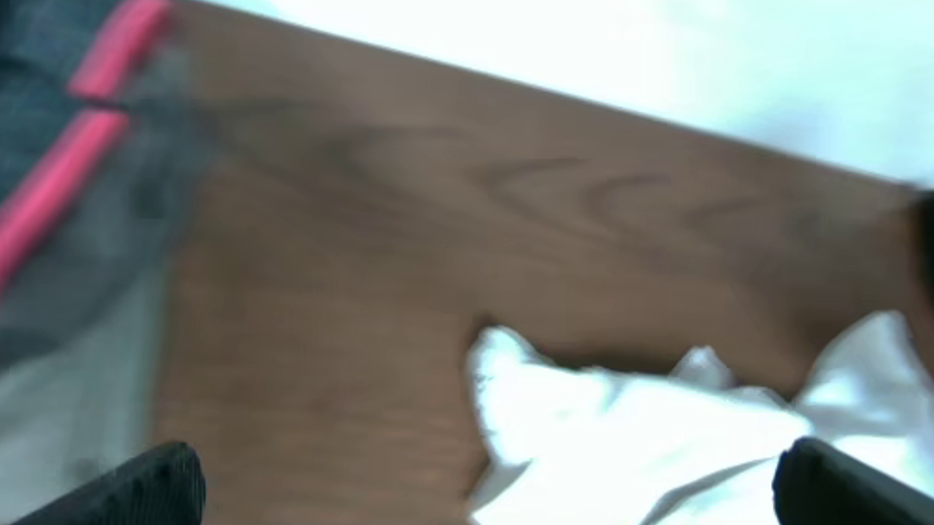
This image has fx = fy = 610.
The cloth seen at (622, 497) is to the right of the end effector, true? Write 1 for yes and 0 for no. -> 1
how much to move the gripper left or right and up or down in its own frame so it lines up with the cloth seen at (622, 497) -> right 7.6 centimetres, then down 20.5 centimetres
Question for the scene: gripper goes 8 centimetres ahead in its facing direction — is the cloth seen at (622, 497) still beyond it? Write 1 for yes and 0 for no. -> 1
